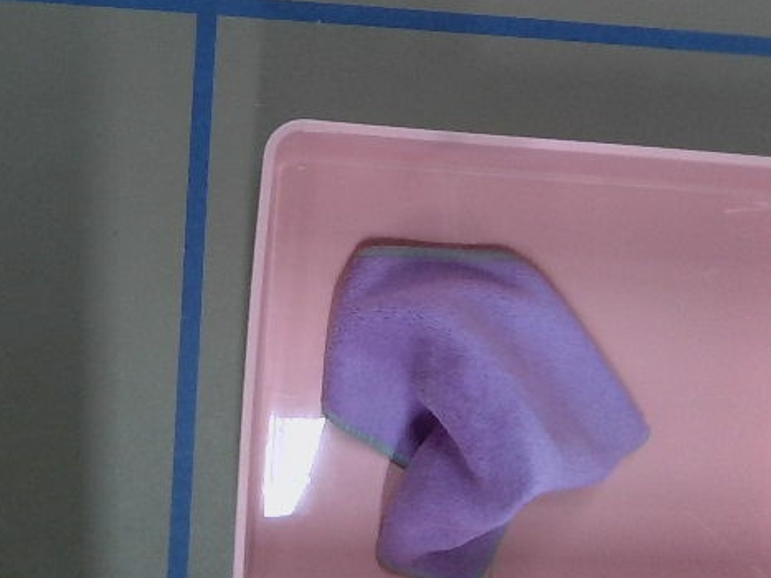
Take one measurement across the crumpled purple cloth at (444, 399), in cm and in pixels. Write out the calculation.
Real size ≈ 13.3 cm
Opposite edges: (340, 281), (533, 499)
Size in pixels = sqrt((533 - 340)^2 + (499 - 281)^2) = 291 px
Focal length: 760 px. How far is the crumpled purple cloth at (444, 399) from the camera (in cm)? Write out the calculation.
Depth = focal length * real size / size in pixels = 760 * 13.3 / 291 = 34.7 cm
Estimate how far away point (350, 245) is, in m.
0.393
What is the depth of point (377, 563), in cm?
39.8
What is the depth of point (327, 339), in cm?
38.8
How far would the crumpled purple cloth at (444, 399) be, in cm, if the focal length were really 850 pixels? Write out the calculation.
Depth = focal length * real size / size in pixels = 850 * 13.3 / 291 = 38.8 cm
